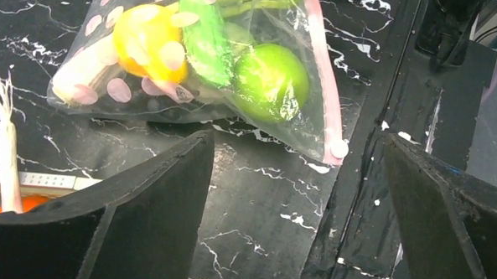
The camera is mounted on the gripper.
Moving straight along its axis, the tool tip reaches the level of the leek at (x=6, y=152) after 3.0in.
The horizontal offset in the image from the tool tip to the leek at (x=6, y=152) is 9.8in to the left.
